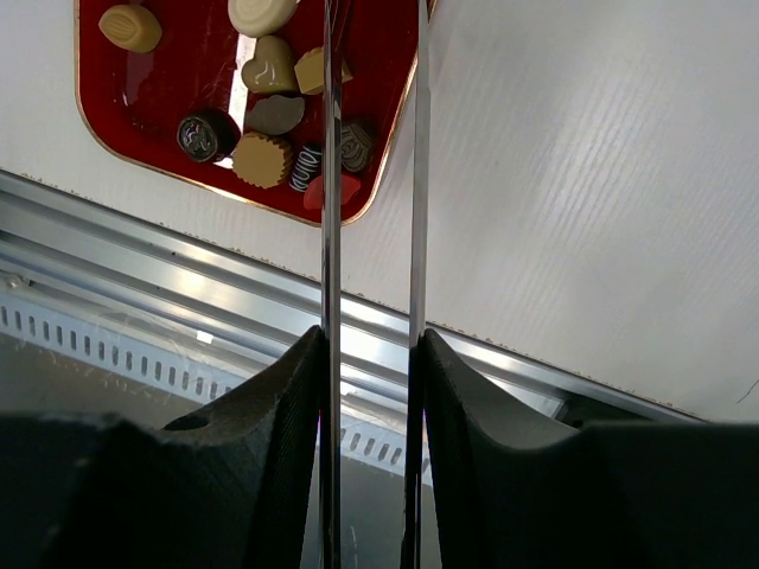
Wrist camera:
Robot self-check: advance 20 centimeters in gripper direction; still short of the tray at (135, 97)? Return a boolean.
False
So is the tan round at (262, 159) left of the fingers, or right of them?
left
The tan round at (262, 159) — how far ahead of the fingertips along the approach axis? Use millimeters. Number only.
122
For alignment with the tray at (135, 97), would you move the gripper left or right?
left
